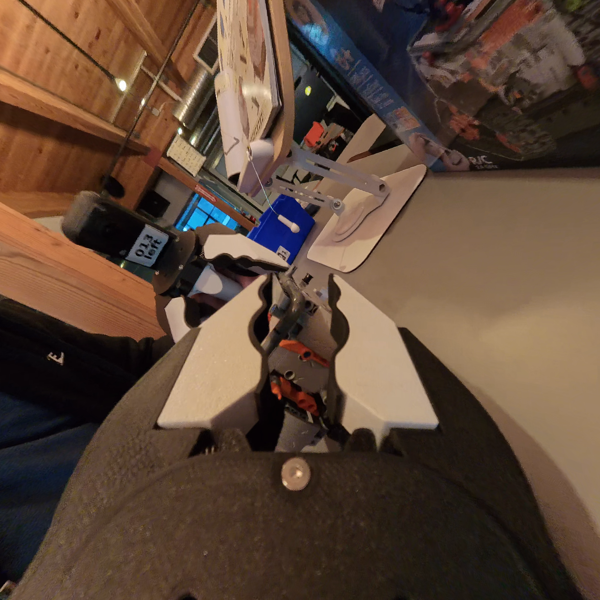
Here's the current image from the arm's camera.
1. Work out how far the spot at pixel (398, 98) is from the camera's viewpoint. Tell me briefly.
0.22 meters, roughly.
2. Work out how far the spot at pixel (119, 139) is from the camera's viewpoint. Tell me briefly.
3.55 meters, roughly.
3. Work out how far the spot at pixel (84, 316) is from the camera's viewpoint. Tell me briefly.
0.78 meters, roughly.
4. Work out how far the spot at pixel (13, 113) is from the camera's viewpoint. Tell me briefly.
2.48 meters, roughly.
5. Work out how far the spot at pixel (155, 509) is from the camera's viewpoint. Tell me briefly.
0.04 meters, roughly.
